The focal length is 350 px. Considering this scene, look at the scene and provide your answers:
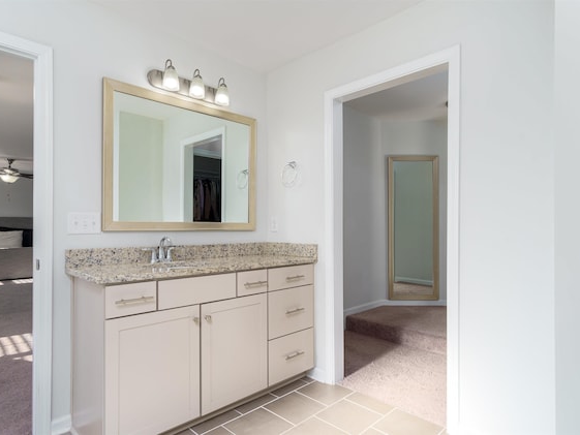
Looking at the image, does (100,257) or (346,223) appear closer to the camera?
(100,257)

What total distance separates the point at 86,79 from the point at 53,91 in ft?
0.67

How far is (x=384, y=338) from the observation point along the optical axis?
3.44m

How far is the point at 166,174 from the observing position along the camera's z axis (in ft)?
7.73

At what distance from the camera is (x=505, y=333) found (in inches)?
67.1

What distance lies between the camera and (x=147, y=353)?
1658mm

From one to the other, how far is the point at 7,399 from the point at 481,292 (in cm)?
286

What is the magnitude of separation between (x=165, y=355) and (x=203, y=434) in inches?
19.6

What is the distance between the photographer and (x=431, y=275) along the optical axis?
14.7ft

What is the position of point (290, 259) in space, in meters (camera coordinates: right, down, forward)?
(0.00, 0.30, 2.46)

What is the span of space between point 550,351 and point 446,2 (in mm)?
1854

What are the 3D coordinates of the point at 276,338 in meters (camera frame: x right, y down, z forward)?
(-0.09, 0.80, 2.29)

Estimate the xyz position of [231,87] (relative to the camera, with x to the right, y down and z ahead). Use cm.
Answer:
(-47, -103, 273)

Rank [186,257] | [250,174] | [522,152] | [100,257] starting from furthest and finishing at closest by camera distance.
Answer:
[250,174] → [186,257] → [100,257] → [522,152]

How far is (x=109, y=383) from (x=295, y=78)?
2383mm

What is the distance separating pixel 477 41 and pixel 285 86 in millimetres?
1439

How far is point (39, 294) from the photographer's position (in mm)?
1790

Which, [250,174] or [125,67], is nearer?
[125,67]

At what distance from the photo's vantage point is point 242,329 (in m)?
2.08

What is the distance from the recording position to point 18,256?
5007mm

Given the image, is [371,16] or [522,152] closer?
[522,152]

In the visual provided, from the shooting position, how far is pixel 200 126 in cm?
253

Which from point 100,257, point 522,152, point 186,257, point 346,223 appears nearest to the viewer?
point 522,152
